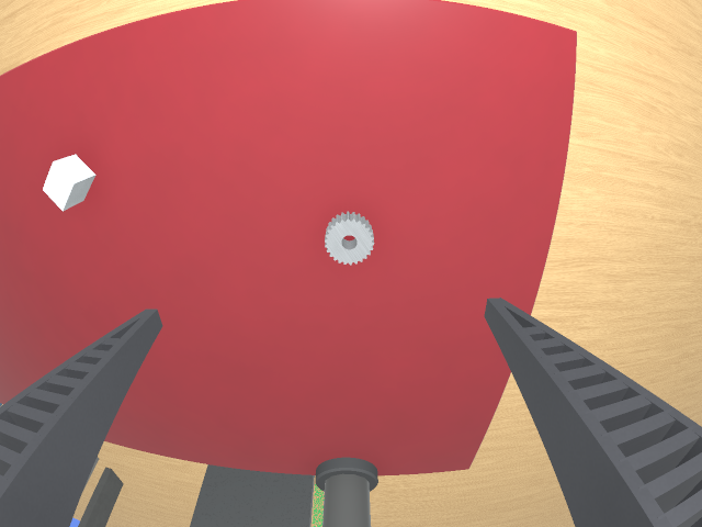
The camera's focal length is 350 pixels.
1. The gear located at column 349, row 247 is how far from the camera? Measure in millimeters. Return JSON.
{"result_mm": 278}
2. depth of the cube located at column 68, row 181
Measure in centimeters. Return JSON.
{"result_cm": 23}
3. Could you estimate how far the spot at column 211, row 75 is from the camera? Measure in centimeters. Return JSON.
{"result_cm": 23}
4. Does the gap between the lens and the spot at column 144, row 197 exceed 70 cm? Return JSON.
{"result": false}
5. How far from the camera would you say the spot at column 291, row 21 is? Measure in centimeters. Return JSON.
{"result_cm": 21}
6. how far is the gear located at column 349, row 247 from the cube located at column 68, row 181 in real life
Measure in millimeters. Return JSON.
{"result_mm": 254}
